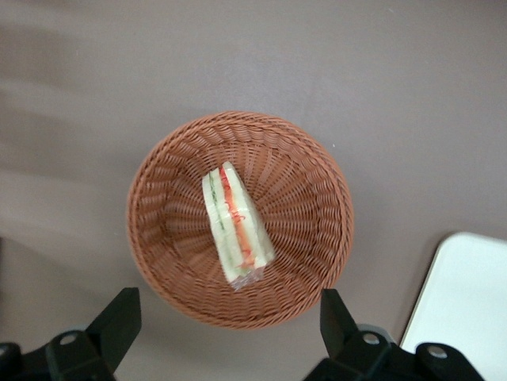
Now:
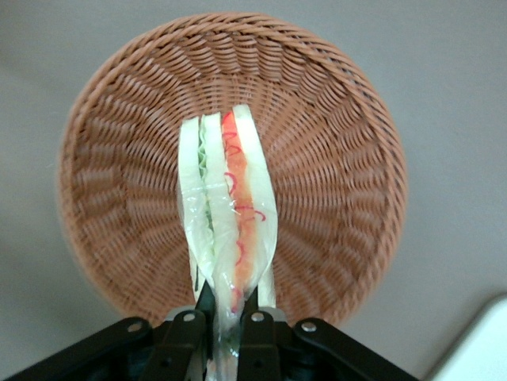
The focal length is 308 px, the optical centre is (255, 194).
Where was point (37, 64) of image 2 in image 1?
[92, 171]
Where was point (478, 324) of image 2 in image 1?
[434, 260]
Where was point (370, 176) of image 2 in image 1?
[324, 185]
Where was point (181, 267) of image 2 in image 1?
[220, 277]
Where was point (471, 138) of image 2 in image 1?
[389, 138]
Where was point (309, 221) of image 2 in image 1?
[296, 223]
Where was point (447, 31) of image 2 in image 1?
[350, 76]
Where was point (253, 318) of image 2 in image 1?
on the gripper
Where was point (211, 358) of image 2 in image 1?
moved
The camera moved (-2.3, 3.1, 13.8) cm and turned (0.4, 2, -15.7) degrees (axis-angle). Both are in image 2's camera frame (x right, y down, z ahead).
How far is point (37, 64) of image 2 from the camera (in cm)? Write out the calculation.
Match in image 1: (92, 171)
Lens distortion: small
Without the rotation = (92, 171) rotated by (-0.4, -2, 15.7) degrees = (91, 127)
Parallax in y = 127 − 64 = 63 px
Pixels from centre = 127 − 194 = -67 px
Depth = (focal length × move down − pixels from centre × move ahead) / parallax = (308 × 3.1 − (-67) × 13.8) / 63 = (954.8 − (-924.6)) / 63 = 1879.4 / 63 = 29.8 cm
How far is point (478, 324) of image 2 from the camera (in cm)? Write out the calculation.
Match in image 1: (434, 260)
Lens distortion: small
Without the rotation = (434, 260) rotated by (-0.4, -2, 15.7) degrees = (396, 305)
Parallax in x = 396 − 478 = -82 px
Pixels from centre = 396 − 255 = 141 px
Depth = (focal length × move right − pixels from centre × move ahead) / parallax = (308 × (-2.3) − 141 × 13.8) / (-82) = (-708.4 − 1945.8) / (-82) = -2654.2 / (-82) = 32.4 cm
